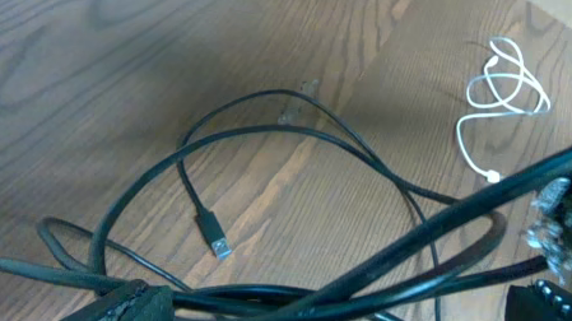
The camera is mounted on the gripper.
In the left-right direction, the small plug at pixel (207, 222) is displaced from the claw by 116 mm to the left.
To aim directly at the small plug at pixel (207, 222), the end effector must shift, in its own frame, down.
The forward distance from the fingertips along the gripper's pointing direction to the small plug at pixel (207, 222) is 224 mm.
